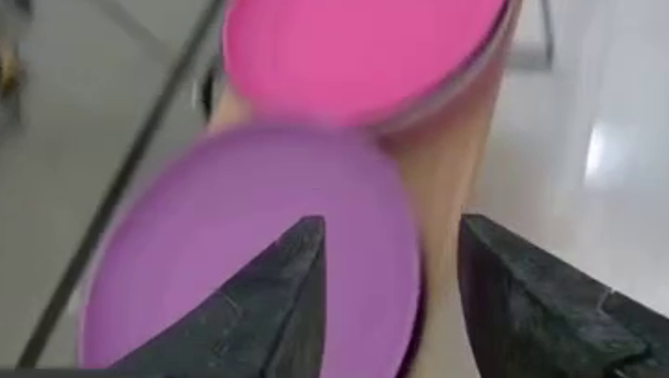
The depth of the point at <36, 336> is 173.7 centimeters.
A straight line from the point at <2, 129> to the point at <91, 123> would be 43.3 centimeters long.
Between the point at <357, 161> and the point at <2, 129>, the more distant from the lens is the point at <2, 129>.
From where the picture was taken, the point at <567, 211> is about 46.4 centimeters away.
